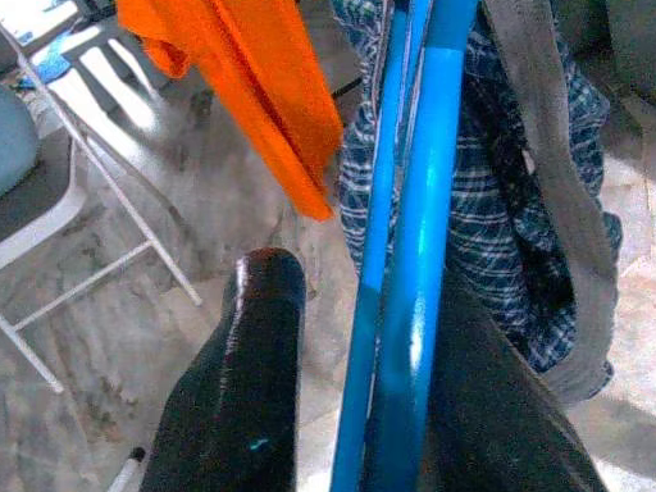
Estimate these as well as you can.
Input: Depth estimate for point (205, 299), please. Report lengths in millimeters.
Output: 1167 millimeters
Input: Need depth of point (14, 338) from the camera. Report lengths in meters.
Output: 1.095 meters
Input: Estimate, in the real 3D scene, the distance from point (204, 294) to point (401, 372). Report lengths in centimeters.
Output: 115.8 centimeters
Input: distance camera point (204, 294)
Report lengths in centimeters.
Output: 117.8 centimeters
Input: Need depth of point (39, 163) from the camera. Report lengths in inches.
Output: 41.6 inches
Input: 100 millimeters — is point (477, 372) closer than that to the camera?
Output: yes
